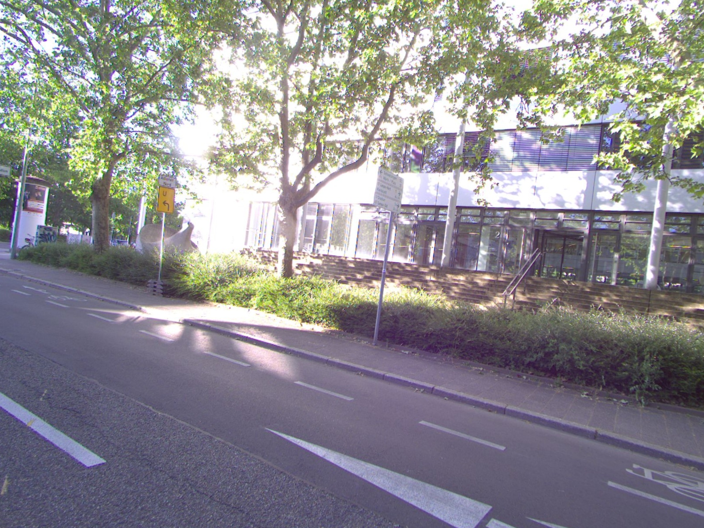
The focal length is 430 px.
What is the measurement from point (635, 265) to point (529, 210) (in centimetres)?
3517

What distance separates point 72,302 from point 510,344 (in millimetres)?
10169

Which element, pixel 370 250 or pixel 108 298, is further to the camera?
pixel 370 250

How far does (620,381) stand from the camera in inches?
269

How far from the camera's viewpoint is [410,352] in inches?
348

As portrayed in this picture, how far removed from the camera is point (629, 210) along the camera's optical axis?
17733 millimetres

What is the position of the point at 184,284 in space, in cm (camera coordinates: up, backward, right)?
(-58, -1316, -494)

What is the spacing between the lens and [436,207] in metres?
23.1

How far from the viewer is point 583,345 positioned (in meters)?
7.33

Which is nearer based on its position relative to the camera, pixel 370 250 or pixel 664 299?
pixel 664 299

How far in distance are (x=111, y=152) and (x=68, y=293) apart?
6.93 m

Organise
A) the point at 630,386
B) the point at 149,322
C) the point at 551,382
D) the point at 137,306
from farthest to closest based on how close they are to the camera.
the point at 137,306, the point at 149,322, the point at 551,382, the point at 630,386

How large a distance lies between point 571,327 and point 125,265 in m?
14.1

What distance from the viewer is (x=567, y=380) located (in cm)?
725

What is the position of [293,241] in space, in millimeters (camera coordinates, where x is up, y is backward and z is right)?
(579, -12070, -1583)

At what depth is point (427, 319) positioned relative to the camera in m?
9.62

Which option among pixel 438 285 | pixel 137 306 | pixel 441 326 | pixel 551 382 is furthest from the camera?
pixel 438 285

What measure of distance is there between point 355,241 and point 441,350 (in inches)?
728

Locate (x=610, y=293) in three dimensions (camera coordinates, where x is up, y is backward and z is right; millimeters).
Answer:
(-941, -14139, 8720)

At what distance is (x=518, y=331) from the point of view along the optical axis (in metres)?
8.14

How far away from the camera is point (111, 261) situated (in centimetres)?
1563

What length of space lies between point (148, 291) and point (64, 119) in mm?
8757

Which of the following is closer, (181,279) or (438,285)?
(181,279)
